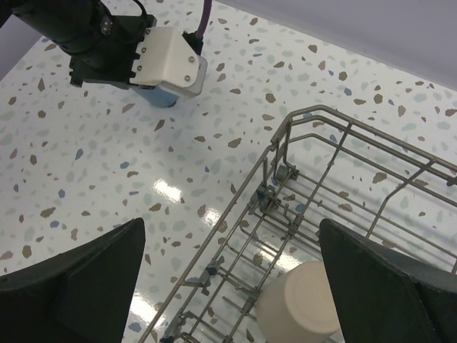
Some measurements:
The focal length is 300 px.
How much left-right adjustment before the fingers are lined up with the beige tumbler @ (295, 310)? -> My estimate is 5.3 cm to the right.
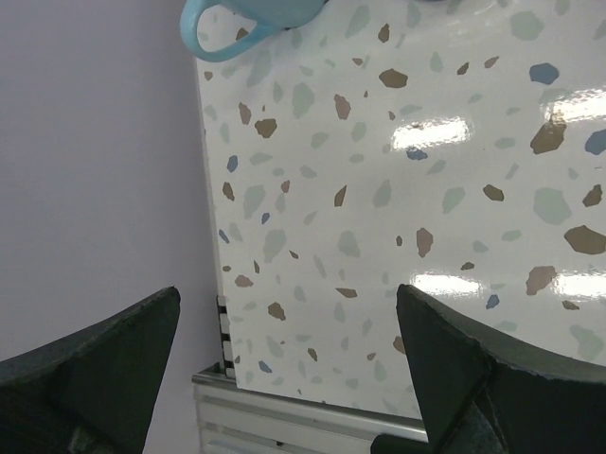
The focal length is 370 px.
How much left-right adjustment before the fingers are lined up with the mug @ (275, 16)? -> My estimate is 1.5 cm to the left.
